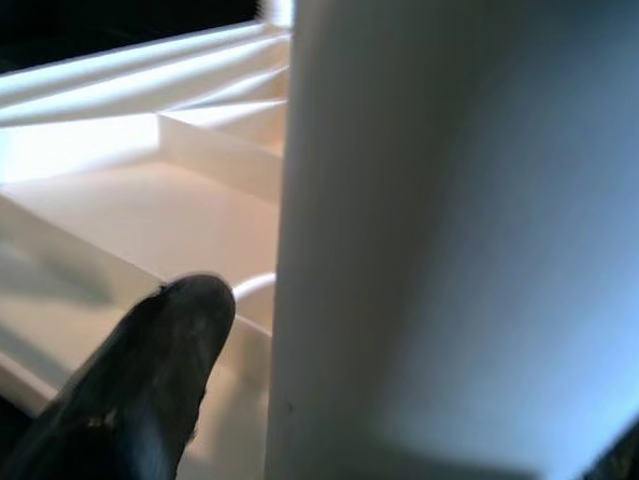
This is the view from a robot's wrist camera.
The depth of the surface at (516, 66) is 41mm.
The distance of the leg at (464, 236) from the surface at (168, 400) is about 50mm.
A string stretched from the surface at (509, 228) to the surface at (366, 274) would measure 18mm.
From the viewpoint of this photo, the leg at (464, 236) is 49mm away.
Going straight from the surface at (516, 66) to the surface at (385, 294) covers 29mm.
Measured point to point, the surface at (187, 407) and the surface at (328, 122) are 52mm apart.
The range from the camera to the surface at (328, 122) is 51mm.
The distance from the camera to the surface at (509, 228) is 48mm.
